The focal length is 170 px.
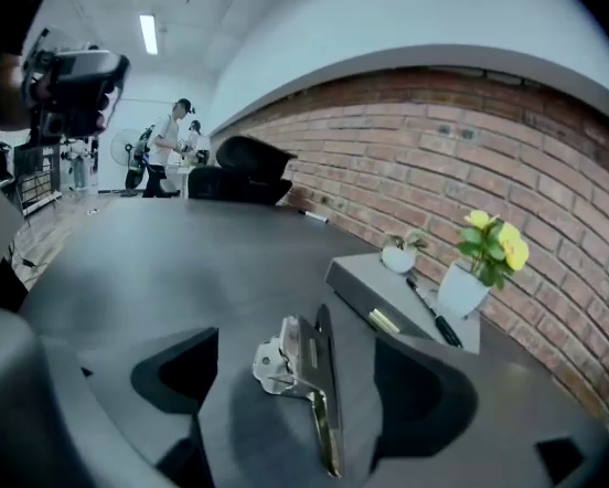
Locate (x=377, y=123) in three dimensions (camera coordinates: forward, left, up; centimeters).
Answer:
(52.1, -27.6, 44.6)

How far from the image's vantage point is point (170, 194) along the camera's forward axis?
2.464 ft

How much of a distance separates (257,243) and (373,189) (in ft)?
1.476

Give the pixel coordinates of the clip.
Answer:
(308, 367)

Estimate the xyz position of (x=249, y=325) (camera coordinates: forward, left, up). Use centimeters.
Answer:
(16.5, 5.9, -8.9)

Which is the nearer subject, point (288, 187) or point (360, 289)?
point (360, 289)

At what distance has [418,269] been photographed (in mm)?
454

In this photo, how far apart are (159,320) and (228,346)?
8.1 centimetres

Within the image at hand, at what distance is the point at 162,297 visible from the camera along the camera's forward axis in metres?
0.154

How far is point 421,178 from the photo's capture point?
43.6 centimetres

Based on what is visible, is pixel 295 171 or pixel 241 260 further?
pixel 295 171

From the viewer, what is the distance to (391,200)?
20.36 inches

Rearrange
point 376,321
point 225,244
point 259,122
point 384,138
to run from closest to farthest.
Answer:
point 376,321 < point 225,244 < point 384,138 < point 259,122

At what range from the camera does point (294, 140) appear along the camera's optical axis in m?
0.889

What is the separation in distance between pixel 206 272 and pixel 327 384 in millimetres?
213

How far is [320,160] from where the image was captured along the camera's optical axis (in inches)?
29.39

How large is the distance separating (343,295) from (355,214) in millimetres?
445

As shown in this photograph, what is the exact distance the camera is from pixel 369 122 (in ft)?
1.796
